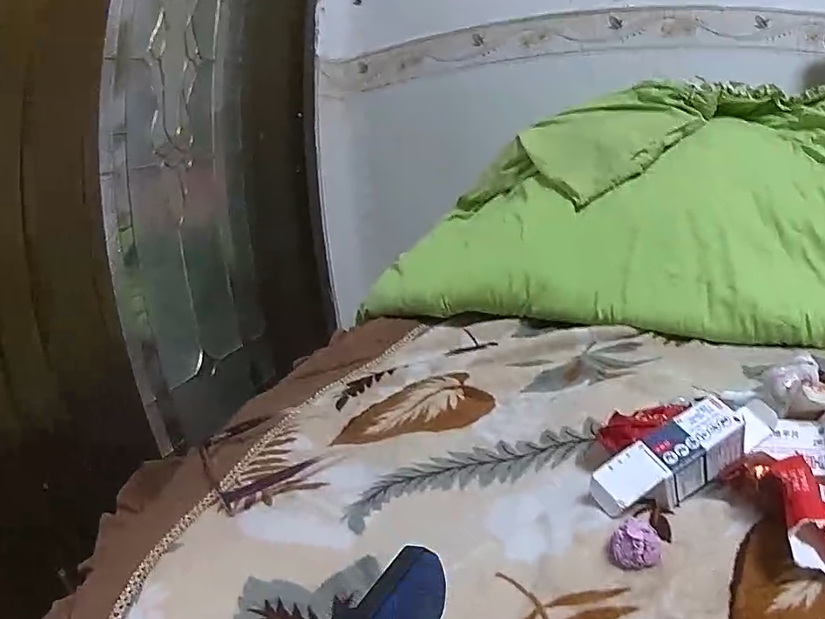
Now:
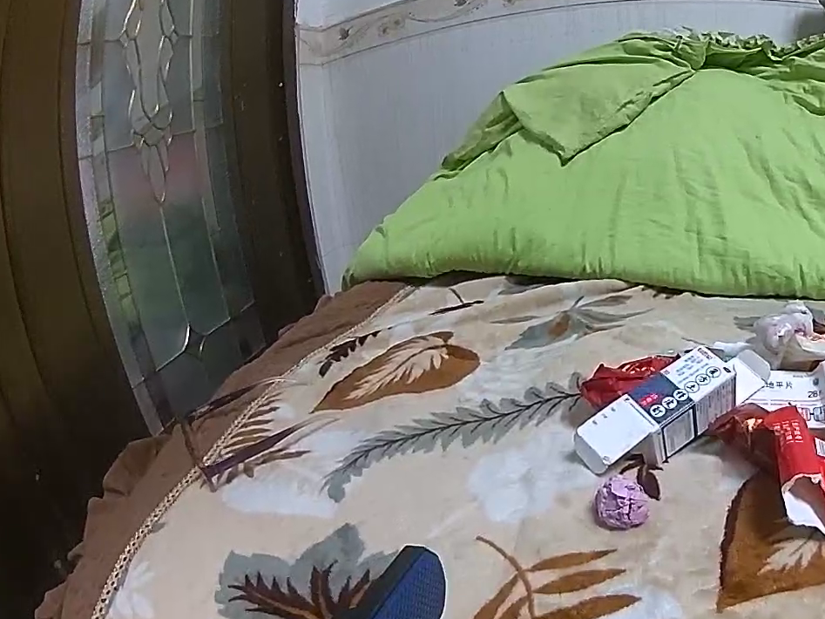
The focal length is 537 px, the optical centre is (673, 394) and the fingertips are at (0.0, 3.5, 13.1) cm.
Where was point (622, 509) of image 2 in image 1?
[636, 551]
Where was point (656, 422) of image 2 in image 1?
[669, 468]
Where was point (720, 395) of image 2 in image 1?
[730, 443]
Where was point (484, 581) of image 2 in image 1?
[504, 615]
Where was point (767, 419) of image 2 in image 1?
[775, 467]
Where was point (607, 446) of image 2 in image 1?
[622, 490]
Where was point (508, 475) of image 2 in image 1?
[525, 515]
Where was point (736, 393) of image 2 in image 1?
[745, 441]
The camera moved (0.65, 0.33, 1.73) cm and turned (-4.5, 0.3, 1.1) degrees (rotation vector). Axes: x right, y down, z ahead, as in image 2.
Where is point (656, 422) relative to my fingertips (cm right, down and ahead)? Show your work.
Same point in image 1: (669, 468)
Lens distortion: small
With the camera's turn undone = (669, 468) rotated by (4.5, -0.3, -1.1) degrees = (667, 425)
Shift in x = 667 - 656 = 11 px
Pixels from centre = 667 - 673 = -6 px
Depth = (focal length * move right - pixels from centre * move ahead) / shift = (537 * 0.65 - (-6) * 1.73) / 11 = (349.05 - (-10.38)) / 11 = 359.43 / 11 = 32.7 cm
Right of the camera = (x - centre x) * depth / focal length = (656 - 673) * 32.7 / 537 = -1.0 cm
Down from the camera = (y - centre y) * depth / focal length = (422 - 394) * 32.7 / 537 = 1.7 cm
Offset = (right, down, depth) - fingertips = (-1.0, 1.7, 32.7) - (0.0, 3.5, 13.1) = (-1.0, -1.8, 19.6) cm
Between the fingers? no
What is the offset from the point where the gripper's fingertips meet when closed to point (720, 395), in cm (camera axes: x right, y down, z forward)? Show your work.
Same point in image 1: (730, 443)
Lens distortion: small
With the camera's turn undone = (730, 443) rotated by (4.5, -0.3, -1.1) degrees = (727, 400)
Shift in x = 727 - 720 = 7 px, too small to triangulate
Estimated depth ~ 36.0 cm
Right of the camera = (x - centre x) * depth / focal length = (720 - 673) * 36.0 / 537 = 3.2 cm
Down from the camera = (y - centre y) * depth / focal length = (395 - 394) * 36.0 / 537 = 0.1 cm
Offset = (right, down, depth) - fingertips = (3.2, 0.1, 36.0) - (0.0, 3.5, 13.1) = (3.2, -3.4, 22.9) cm
Between the fingers? no
